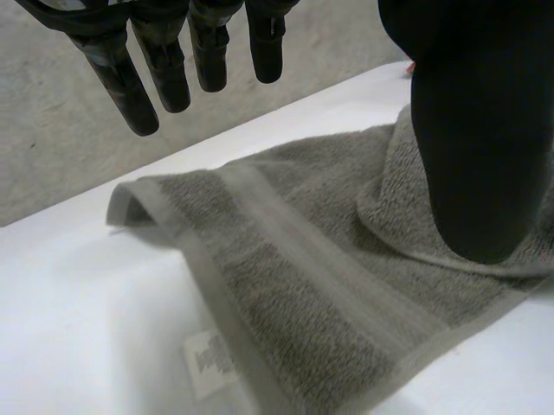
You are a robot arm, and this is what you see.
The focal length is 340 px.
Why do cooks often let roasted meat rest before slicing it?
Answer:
Resting helps the meat keep more of its juices when it is cut.
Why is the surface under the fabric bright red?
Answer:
It isn't red; it's white.
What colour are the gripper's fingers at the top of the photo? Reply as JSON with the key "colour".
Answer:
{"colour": "black"}
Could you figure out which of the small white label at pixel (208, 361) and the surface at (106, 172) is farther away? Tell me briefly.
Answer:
I think the surface at (106, 172).
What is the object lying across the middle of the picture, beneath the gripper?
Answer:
It is a towel, spread out on a white surface.
